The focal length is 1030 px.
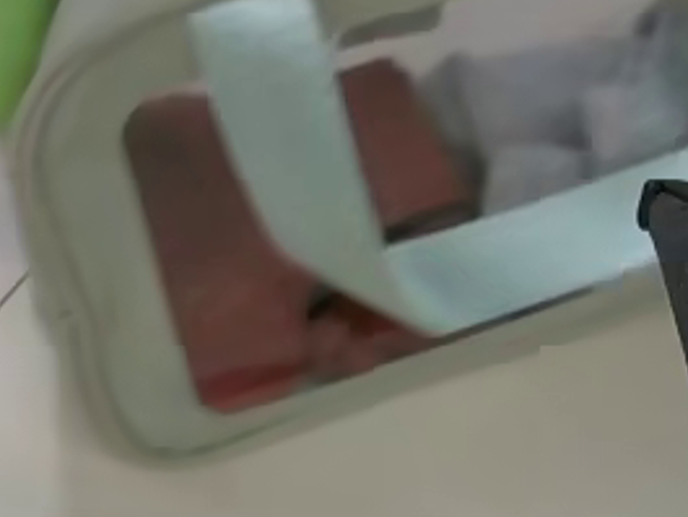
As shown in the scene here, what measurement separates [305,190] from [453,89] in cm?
11.5

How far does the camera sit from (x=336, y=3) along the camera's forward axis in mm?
201

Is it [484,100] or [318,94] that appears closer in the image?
[318,94]

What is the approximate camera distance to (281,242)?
0.726ft

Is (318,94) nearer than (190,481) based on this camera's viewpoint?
Yes

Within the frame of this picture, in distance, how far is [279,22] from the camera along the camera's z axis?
0.640ft

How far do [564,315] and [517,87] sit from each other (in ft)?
0.23

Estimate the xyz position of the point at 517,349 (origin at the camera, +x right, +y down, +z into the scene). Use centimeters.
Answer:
(4.8, 2.5, 30.4)

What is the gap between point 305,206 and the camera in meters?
0.22

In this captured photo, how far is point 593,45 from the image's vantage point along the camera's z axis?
33.3 cm

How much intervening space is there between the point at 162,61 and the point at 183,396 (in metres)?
0.10

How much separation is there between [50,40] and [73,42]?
1.2 centimetres

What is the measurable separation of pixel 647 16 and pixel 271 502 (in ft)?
0.63

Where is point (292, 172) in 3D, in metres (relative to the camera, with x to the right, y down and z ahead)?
(-0.011, -0.018, 0.212)

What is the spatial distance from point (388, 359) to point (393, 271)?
0.199 ft

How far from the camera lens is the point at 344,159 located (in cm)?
21.2

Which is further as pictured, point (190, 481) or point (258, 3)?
point (190, 481)

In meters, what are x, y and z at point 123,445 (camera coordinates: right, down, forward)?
(-0.060, 0.051, 0.280)

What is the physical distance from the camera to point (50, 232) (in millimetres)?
215

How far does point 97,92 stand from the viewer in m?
0.20

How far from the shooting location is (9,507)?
0.907 feet
